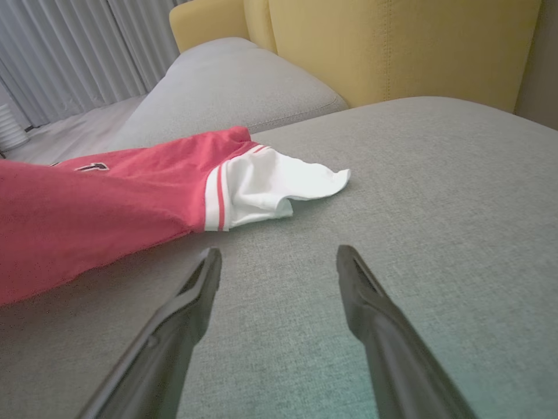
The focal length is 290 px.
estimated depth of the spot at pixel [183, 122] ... 0.606 metres.
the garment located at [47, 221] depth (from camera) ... 0.177 metres.
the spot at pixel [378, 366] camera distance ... 0.066 metres.
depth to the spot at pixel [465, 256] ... 0.165 metres.
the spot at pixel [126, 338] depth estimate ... 0.160 metres.
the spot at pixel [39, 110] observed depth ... 3.242 metres.
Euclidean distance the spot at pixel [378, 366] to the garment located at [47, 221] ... 0.207 metres.
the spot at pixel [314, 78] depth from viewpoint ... 0.727 metres.
